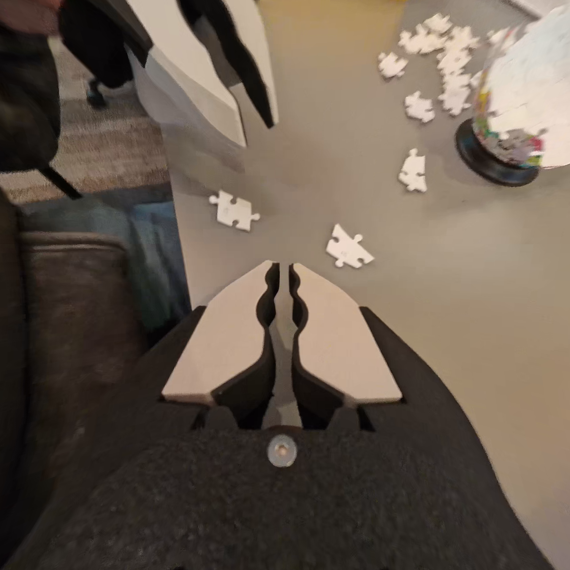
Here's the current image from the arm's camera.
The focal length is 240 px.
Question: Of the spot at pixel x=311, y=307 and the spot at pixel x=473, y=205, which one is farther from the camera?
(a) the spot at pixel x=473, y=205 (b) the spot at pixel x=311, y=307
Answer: a

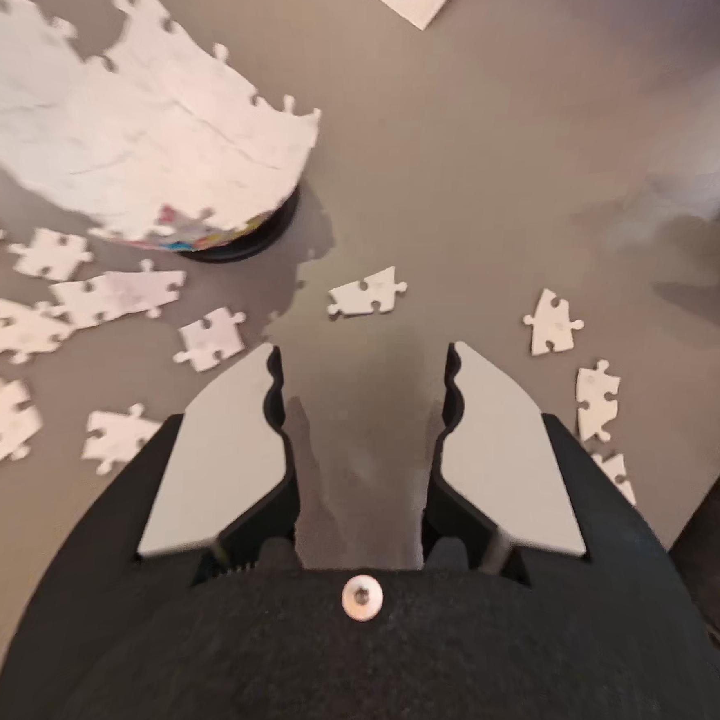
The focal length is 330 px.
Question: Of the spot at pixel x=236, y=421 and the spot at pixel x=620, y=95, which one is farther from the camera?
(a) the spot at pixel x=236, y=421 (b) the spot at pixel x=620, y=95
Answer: b

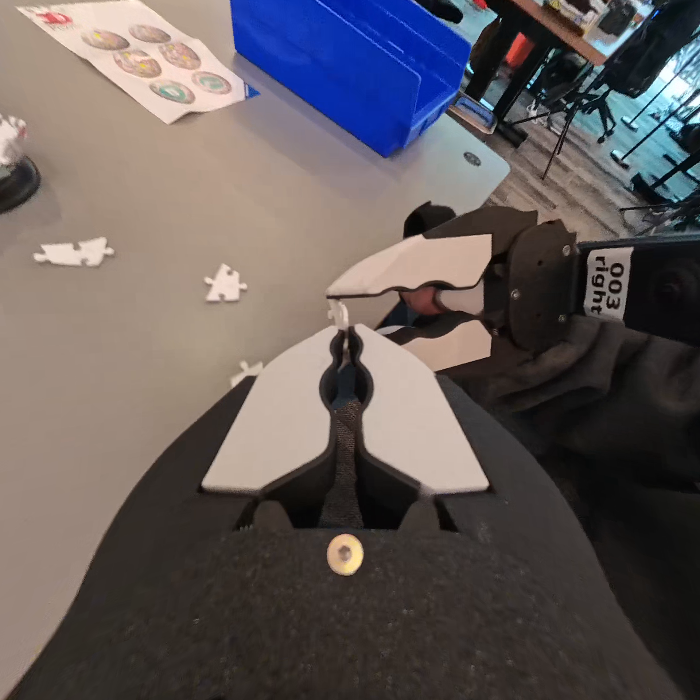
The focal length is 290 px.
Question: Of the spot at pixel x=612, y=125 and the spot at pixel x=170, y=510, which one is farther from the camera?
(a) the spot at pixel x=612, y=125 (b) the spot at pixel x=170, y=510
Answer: a

